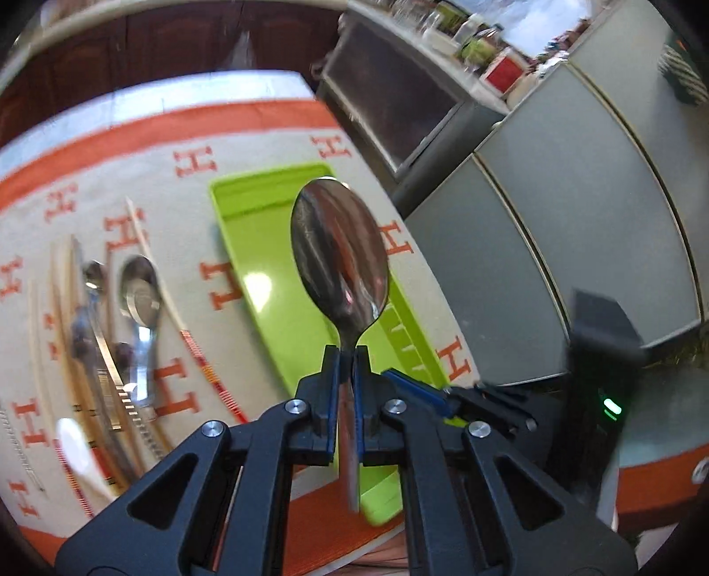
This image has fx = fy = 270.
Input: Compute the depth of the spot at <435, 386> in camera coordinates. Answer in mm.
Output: About 215 mm.
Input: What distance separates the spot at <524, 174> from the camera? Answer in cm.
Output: It's about 45.0 cm away.
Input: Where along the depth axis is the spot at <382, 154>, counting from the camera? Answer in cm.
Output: 72.3 cm from the camera.
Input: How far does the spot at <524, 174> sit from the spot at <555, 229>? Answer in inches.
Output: My estimate is 5.1 in.
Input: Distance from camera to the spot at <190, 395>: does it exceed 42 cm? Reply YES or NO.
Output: NO.
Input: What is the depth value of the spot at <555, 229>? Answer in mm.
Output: Roughly 427 mm.
